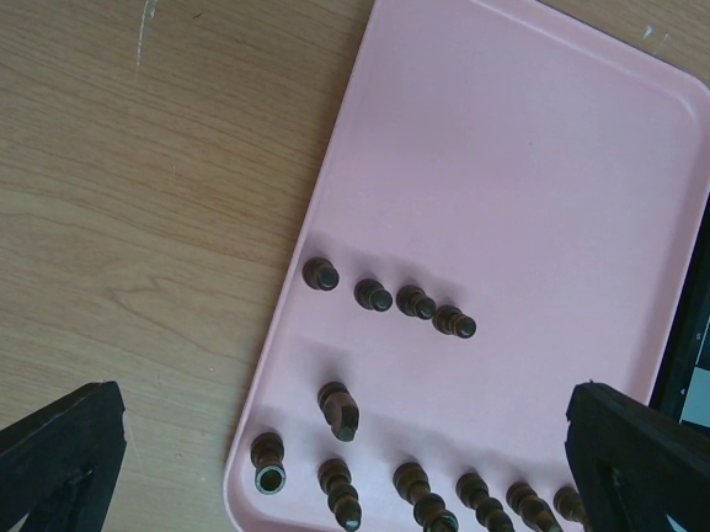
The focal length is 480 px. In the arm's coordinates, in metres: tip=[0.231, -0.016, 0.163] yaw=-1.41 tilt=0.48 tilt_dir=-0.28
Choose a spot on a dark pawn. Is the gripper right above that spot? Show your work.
Dark pawn: pixel (335, 475)
Going straight down, the gripper lands at: (283, 308)
Error right in the image ≈ 0.025 m
Error up in the image ≈ -0.084 m
Image right, in the arm's axes = (cos(yaw), sin(yaw)) = (cos(-1.41), sin(-1.41)) = (0.160, -0.987)
Image up, in the arm's axes = (-sin(yaw), cos(yaw)) = (0.987, 0.160)
Move = error right × image right + error up × image up = 0.025 × (0.160, -0.987) + (-0.084) × (0.987, 0.160) = (-0.079, -0.038) m
New position = tip + move = (0.231, -0.016) + (-0.079, -0.038) = (0.152, -0.054) m
Length of the move = √((-0.079)² + (-0.038)²) = 0.088 m
Lined up (within 0.02 m)? 0.088 ≥ 0.02, so no
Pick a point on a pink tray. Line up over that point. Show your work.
Pink tray: pixel (517, 168)
Going straight down, the gripper lands at: (283, 308)
Error right in the image ≈ 0.130 m
Error up in the image ≈ 0.072 m
Image right, in the arm's axes = (cos(yaw), sin(yaw)) = (cos(-1.41), sin(-1.41)) = (0.160, -0.987)
Image up, in the arm's axes = (-sin(yaw), cos(yaw)) = (0.987, 0.160)
Move = error right × image right + error up × image up = 0.130 × (0.160, -0.987) + 0.072 × (0.987, 0.160) = (0.092, -0.117) m
New position = tip + move = (0.231, -0.016) + (0.092, -0.117) = (0.323, -0.133) m
Length of the move = √(0.092² + (-0.117)²) = 0.149 m
Lined up already (within 0.02 m)? 0.149 ≥ 0.02, so no
